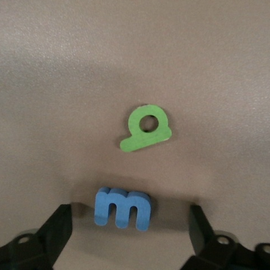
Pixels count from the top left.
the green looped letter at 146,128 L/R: right
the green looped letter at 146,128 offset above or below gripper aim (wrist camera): up: 7 cm
